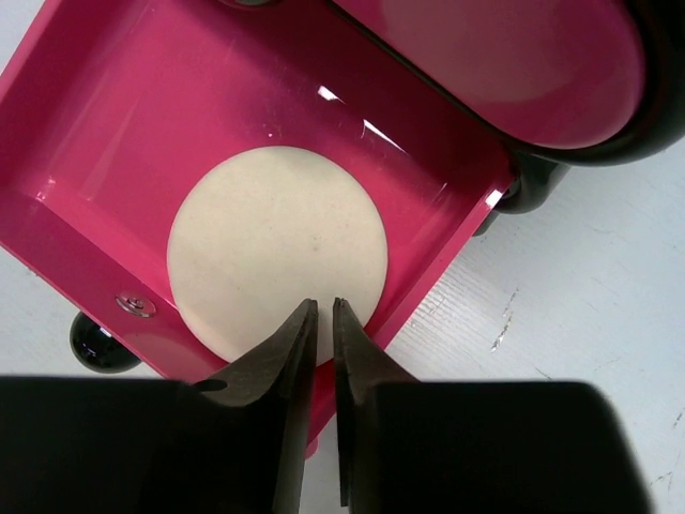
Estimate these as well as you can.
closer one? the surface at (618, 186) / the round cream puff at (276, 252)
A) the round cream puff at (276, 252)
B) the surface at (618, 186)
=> A)
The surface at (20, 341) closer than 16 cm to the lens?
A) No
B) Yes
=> A)
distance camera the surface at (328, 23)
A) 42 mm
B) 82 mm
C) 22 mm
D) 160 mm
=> D)
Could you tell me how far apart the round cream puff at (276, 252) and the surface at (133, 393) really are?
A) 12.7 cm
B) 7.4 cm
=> A)
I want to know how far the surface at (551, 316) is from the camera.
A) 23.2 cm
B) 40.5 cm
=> A)
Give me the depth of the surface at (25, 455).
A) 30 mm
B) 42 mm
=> A)
